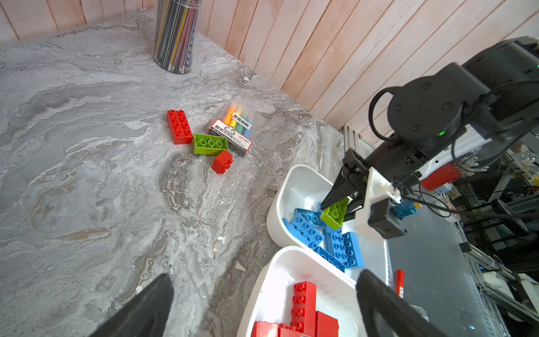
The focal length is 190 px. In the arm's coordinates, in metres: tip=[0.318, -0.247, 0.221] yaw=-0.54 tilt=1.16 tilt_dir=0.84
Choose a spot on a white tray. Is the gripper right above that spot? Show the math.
White tray: at (304, 190)
Going straight down, the gripper lands at: (197, 312)
Offset right in the image ≈ 0.190 m
Offset up in the image ≈ 0.216 m
Image right, in the arm's axes = (cos(yaw), sin(yaw)) = (cos(-0.54), sin(-0.54)) = (0.858, -0.514)
Image up, in the arm's axes = (-sin(yaw), cos(yaw)) = (0.514, 0.858)
Move = offset right * image right + offset up * image up = 0.190 * (0.858, -0.514) + 0.216 * (0.514, 0.858) = (0.274, 0.088) m
Target = tip + move = (0.318, -0.247) + (0.274, 0.088) = (0.592, -0.159) m
Distance to move = sqrt(0.274^2 + 0.088^2) = 0.288 m
Lined up (within 0.02 m)? 0.288 >= 0.02, so no
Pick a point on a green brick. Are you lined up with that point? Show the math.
Green brick: at (208, 145)
Going straight down, the gripper lands at: (197, 312)
Offset right in the image ≈ -0.033 m, ignoring height (the point only appears right of the landing spot because of the viewpoint)
Offset up in the image ≈ 0.248 m
Image right, in the arm's axes = (cos(yaw), sin(yaw)) = (cos(-0.54), sin(-0.54)) = (0.858, -0.514)
Image up, in the arm's axes = (-sin(yaw), cos(yaw)) = (0.514, 0.858)
Move = offset right * image right + offset up * image up = -0.033 * (0.858, -0.514) + 0.248 * (0.514, 0.858) = (0.099, 0.230) m
Target = tip + move = (0.318, -0.247) + (0.099, 0.230) = (0.417, -0.017) m
Distance to move = sqrt(0.099^2 + 0.230^2) = 0.250 m
Lined up (within 0.02 m)? 0.250 >= 0.02, so no
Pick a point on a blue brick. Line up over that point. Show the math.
Blue brick: at (356, 262)
Going straight down, the gripper lands at: (197, 312)
Offset right in the image ≈ 0.281 m
Offset up in the image ≈ 0.078 m
Image right, in the arm's axes = (cos(yaw), sin(yaw)) = (cos(-0.54), sin(-0.54)) = (0.858, -0.514)
Image up, in the arm's axes = (-sin(yaw), cos(yaw)) = (0.514, 0.858)
Move = offset right * image right + offset up * image up = 0.281 * (0.858, -0.514) + 0.078 * (0.514, 0.858) = (0.281, -0.078) m
Target = tip + move = (0.318, -0.247) + (0.281, -0.078) = (0.599, -0.325) m
Distance to move = sqrt(0.281^2 + (-0.078)^2) = 0.292 m
Already lined up (within 0.02 m)? 0.292 >= 0.02, so no
